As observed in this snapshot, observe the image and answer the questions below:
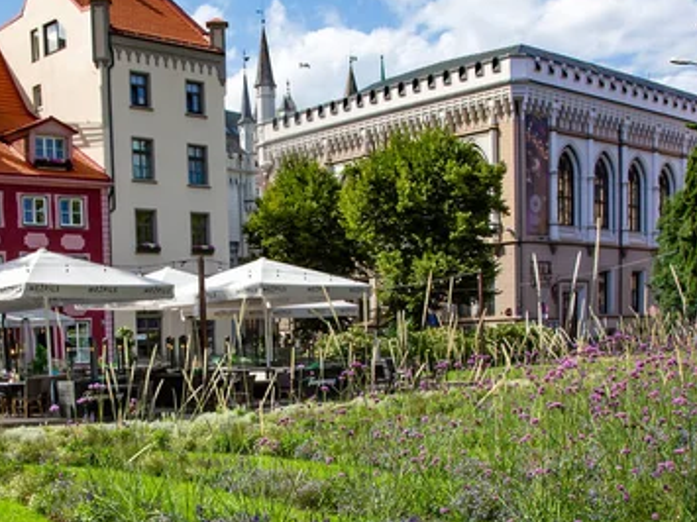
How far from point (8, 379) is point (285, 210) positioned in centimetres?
2474

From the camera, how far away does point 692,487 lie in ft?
20.7

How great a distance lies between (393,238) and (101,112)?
12954mm

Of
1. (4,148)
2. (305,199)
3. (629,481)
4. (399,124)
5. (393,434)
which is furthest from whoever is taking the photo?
(399,124)

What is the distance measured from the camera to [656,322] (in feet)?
33.6

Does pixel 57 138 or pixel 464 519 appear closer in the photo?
pixel 464 519

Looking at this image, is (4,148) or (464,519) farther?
(4,148)

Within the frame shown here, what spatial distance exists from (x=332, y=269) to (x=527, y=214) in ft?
41.3

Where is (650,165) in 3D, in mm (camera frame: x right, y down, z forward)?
(18452, -5789, 60788)

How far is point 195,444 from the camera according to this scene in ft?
38.5

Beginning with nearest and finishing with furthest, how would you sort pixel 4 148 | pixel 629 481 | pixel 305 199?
1. pixel 629 481
2. pixel 4 148
3. pixel 305 199

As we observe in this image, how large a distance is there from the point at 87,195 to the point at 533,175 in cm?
2467

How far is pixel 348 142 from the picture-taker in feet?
190

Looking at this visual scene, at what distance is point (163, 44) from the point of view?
3873 cm

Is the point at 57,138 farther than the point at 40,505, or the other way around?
the point at 57,138

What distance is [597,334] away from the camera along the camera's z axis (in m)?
10.2

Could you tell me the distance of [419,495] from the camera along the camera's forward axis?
7562 millimetres

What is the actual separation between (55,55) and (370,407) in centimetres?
3366

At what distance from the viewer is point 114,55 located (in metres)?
37.5

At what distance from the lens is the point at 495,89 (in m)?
50.9

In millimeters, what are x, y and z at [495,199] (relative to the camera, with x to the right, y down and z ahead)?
(6131, -2568, 41093)

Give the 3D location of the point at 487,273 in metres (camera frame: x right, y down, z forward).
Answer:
(5.80, 0.55, 40.87)

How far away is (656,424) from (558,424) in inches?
30.7
